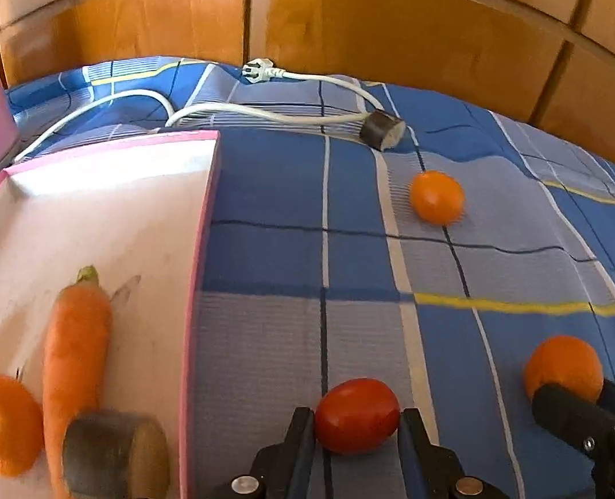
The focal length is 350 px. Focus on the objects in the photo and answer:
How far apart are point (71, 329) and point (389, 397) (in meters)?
0.12

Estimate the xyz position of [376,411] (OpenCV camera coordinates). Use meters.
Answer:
(0.022, 0.054, 0.107)

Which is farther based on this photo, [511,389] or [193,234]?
[193,234]

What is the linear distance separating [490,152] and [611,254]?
141mm

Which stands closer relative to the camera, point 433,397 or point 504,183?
point 433,397

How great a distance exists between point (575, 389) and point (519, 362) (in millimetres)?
40

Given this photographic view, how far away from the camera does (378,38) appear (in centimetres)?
35.9

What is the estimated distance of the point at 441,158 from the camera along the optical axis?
0.28 meters

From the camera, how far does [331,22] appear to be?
0.35 m

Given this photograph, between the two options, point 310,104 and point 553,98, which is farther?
point 553,98

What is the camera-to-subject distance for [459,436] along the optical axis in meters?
0.12

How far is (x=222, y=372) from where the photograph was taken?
0.14m

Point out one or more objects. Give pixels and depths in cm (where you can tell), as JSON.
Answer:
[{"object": "red tomato", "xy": [356, 423], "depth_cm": 10.4}, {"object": "pink tray", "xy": [152, 308], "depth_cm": 15.2}, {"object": "carrot", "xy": [73, 350], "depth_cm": 10.6}, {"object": "mandarin", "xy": [0, 424]}]

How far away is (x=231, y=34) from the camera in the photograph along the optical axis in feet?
1.17

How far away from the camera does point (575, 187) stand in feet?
0.95

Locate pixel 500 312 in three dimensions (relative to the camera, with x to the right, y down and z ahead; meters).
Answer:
(0.102, 0.031, 0.166)

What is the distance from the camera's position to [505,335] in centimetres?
15.5

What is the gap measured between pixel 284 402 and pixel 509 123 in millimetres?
410
